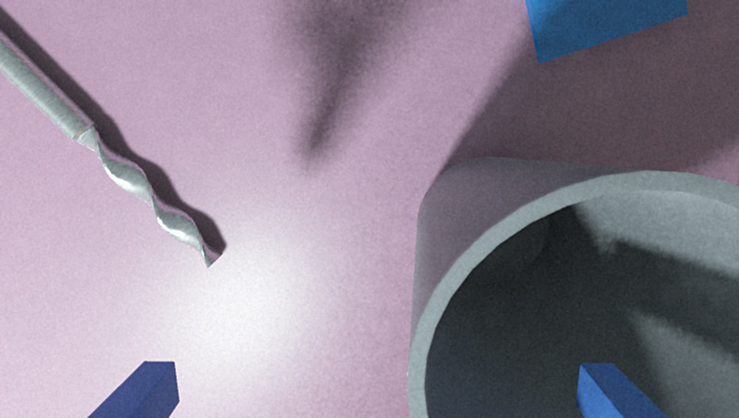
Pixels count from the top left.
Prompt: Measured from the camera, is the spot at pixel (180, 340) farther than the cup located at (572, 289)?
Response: yes

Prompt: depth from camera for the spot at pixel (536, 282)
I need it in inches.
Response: 6.1 in

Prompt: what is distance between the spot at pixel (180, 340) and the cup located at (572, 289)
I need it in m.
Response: 0.151 m

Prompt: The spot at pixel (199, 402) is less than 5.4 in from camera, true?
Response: no

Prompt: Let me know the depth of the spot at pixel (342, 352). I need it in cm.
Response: 17.8 cm

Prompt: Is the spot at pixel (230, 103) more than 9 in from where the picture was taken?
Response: no

